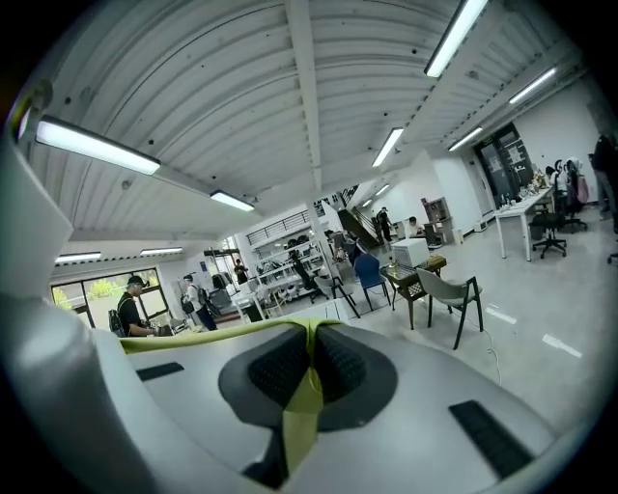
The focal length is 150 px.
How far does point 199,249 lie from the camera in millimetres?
6554

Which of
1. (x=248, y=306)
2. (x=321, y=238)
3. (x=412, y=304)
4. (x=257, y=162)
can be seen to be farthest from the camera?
(x=321, y=238)

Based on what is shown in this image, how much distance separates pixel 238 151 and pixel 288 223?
4569 mm

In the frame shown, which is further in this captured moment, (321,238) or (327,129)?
(321,238)

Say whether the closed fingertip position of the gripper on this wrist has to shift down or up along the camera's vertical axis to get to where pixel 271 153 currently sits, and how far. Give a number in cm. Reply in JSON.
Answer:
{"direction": "up", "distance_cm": 220.9}

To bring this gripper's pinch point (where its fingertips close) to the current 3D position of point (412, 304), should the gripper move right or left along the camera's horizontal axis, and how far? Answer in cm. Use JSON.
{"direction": "right", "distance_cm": 161.1}

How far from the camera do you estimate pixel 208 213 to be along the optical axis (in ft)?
13.914

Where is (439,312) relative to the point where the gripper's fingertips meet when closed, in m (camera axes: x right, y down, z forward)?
(2.199, 0.958, 1.743)

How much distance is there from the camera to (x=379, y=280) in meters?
2.849

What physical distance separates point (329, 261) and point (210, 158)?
491.5cm

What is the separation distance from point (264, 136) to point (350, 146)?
2.439 meters

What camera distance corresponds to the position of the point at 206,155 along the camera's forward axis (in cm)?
211.8

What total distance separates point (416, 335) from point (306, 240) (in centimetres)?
466.1

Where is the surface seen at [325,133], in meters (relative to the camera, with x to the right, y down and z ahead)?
(0.419, -2.616, 2.772)

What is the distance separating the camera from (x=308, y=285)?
16.143 feet

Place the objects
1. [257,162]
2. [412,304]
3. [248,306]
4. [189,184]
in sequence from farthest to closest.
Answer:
1. [248,306]
2. [257,162]
3. [189,184]
4. [412,304]

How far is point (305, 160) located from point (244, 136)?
189.7 cm

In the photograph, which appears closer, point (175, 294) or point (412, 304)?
point (412, 304)

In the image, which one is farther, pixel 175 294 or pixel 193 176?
pixel 175 294

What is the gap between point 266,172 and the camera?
3.513 metres

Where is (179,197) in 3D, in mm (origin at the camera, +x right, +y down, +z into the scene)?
(-3028, -1274, 2742)

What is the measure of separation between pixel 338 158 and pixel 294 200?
8.626 feet

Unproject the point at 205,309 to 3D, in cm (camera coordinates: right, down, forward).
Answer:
(-371.7, 213.0, 457.8)

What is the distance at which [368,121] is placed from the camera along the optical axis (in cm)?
261.0

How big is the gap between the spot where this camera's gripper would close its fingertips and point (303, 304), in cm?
509.8

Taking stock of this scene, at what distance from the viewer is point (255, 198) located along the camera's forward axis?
3814 mm

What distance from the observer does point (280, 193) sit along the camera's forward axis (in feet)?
17.072
